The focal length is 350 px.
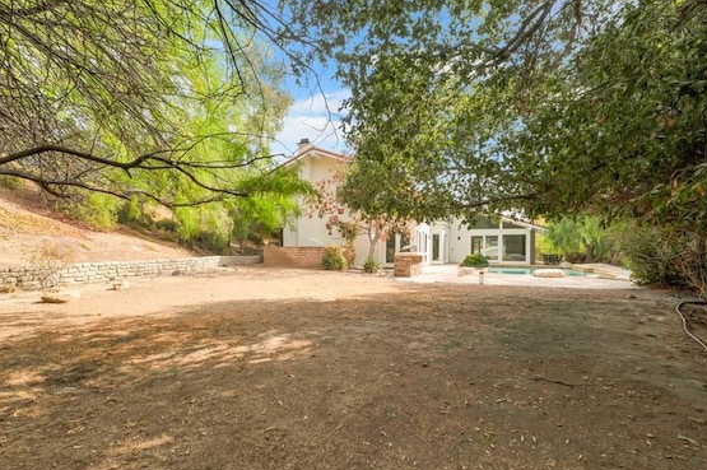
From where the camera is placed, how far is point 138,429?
2.49 meters

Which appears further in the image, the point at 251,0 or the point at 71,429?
the point at 251,0

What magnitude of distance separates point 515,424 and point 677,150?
2.60 meters

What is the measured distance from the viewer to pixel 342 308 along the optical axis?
7314mm

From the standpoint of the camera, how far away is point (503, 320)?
6260 mm

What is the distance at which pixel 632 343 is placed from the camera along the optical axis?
15.9 ft

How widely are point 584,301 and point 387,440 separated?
25.5ft

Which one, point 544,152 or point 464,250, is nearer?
point 544,152

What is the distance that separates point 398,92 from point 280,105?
1.77 metres

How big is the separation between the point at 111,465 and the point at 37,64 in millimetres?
4193

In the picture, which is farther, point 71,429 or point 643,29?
point 643,29

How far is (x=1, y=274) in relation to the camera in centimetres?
825

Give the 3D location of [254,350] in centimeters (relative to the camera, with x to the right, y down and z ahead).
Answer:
(-129, 150, 443)

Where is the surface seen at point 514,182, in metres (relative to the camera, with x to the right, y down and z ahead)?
(2.30, -0.74, 5.14)

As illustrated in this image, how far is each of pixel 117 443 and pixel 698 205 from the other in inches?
170

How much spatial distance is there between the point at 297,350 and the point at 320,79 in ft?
10.8

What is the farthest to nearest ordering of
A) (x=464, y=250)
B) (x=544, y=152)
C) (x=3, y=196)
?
(x=464, y=250) > (x=3, y=196) > (x=544, y=152)

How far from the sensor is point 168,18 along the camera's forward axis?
3.73 m

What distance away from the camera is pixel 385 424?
104 inches

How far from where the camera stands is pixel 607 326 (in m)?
5.78

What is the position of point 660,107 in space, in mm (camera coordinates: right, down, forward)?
(2512, -1038, 2980)

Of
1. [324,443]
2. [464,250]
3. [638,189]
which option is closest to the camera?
[324,443]

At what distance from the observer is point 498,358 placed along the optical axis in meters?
4.19
